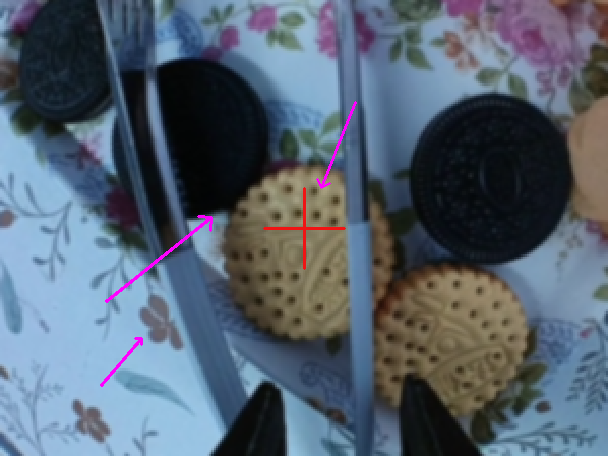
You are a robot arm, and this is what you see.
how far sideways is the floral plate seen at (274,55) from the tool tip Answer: left by 2 centimeters
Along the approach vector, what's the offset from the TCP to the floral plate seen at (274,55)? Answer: approximately 6 centimeters
